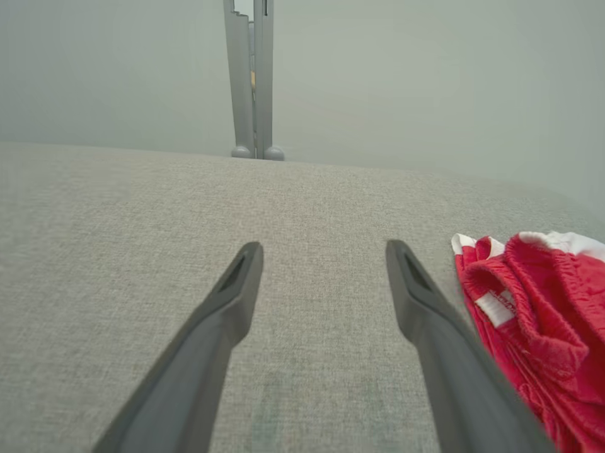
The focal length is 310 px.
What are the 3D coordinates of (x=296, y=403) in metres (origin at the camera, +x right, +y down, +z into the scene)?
(-0.003, 0.084, 0.147)

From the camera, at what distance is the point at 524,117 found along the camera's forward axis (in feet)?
1.899

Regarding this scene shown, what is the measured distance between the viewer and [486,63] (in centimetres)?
52.5

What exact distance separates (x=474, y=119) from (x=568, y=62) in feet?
0.578

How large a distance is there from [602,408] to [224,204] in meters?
0.264

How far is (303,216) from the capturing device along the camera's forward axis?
0.259 m

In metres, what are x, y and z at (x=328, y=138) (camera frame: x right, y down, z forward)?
(0.053, -0.178, 0.624)

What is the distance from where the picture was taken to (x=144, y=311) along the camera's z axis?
17.8 cm

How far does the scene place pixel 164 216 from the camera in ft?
0.799

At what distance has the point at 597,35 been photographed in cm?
48.5

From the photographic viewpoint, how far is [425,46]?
20.26 inches

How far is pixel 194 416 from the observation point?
2.42 inches

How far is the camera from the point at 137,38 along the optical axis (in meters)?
0.511

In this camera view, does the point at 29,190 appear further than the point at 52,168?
No

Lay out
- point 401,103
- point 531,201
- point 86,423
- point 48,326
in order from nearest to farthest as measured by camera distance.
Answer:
point 86,423
point 48,326
point 531,201
point 401,103

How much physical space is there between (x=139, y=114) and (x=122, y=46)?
11.6 centimetres

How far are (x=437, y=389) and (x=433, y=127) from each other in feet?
2.045

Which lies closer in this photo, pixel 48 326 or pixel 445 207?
pixel 48 326

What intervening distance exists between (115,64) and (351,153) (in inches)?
18.01

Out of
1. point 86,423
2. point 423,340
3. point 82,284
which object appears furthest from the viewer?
point 82,284

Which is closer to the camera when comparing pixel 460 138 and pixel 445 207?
pixel 445 207

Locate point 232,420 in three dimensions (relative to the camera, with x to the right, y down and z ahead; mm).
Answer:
(-31, 88, 140)

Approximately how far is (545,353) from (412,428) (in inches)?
2.90
